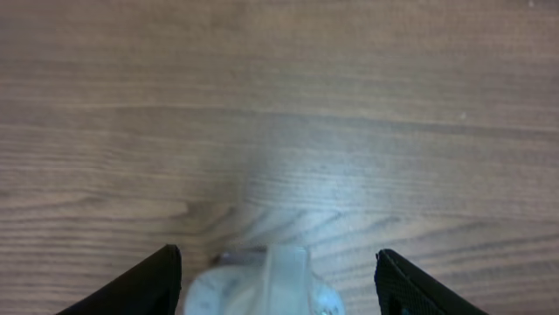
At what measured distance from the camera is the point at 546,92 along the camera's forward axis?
11.57 inches

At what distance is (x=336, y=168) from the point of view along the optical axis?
0.855ft

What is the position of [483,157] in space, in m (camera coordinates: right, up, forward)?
(0.197, 0.001, 0.273)

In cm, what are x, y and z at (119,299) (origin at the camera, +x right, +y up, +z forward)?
(-3.5, -3.0, 6.1)

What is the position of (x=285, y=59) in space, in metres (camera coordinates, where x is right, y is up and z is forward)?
(0.004, 0.099, 0.282)

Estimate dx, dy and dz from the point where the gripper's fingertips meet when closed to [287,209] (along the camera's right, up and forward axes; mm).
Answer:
(7, -10, 154)

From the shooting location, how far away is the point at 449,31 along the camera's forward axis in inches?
11.93

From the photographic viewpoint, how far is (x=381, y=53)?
0.956ft

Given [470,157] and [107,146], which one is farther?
[470,157]

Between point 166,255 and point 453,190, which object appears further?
point 453,190

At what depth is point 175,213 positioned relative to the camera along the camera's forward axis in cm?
24.2

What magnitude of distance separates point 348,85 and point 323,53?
0.042 metres

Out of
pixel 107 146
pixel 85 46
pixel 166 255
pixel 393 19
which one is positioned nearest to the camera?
pixel 166 255

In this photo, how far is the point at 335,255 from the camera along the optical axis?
0.799 ft

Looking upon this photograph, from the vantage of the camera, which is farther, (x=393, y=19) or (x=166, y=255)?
(x=393, y=19)

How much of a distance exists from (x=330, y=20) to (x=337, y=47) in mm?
33

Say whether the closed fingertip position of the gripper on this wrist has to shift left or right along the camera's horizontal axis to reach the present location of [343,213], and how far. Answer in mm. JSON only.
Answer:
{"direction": "right", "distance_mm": 57}

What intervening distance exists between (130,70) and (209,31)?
8.5 centimetres

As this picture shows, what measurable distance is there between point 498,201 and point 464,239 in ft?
0.169

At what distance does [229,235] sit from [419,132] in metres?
0.203

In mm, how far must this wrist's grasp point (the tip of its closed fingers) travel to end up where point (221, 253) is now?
157

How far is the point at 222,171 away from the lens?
0.253 meters

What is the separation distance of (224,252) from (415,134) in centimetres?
20.7

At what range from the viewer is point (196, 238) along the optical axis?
0.239 metres

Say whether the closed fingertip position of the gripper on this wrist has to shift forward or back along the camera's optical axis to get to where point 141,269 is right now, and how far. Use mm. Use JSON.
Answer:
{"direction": "back", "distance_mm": 22}

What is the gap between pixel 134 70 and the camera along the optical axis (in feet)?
0.883

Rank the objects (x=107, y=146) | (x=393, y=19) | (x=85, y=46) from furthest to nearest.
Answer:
(x=393, y=19) > (x=85, y=46) > (x=107, y=146)
